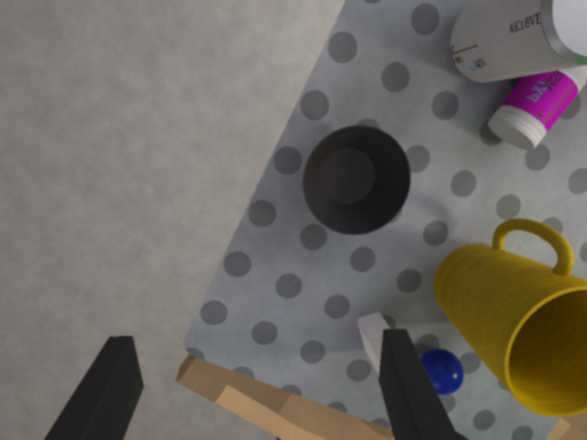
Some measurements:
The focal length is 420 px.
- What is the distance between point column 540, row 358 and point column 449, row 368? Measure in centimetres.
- 7.5 centimeters
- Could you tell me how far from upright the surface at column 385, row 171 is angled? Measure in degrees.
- 33 degrees
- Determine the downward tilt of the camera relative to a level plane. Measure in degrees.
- 76 degrees
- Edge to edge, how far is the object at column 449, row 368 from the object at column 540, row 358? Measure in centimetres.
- 2.6 centimeters
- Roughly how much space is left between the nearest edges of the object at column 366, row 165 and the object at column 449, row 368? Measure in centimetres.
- 14.7 centimeters
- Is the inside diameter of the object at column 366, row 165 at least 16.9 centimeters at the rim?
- nope
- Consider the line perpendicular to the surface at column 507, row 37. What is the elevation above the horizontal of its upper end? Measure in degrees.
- 0 degrees
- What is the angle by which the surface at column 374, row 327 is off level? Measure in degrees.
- 90 degrees
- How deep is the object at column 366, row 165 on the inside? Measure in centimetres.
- 3.6 centimeters
